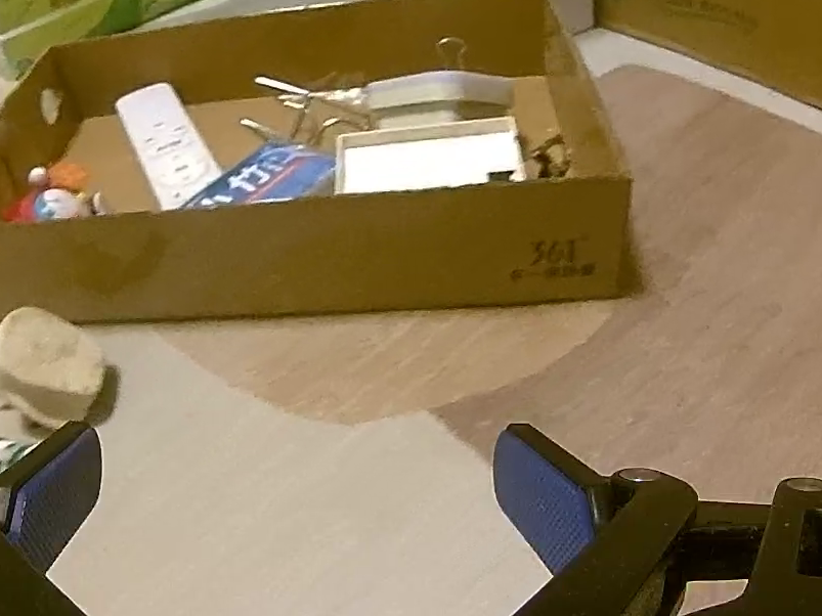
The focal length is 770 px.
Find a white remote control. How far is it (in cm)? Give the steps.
Location: (177, 165)
Edge pixels: (138, 157), (196, 128)
Span in the image = √((196 - 138)² + (157 - 128)²) = 65 px
Real span ≈ 3.9 cm
Depth = focal length · real span / span in the image = 770 · 3.9 / 65 = 46.2 cm
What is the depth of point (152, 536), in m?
0.268
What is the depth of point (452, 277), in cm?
31.9
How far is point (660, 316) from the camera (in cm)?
30.6
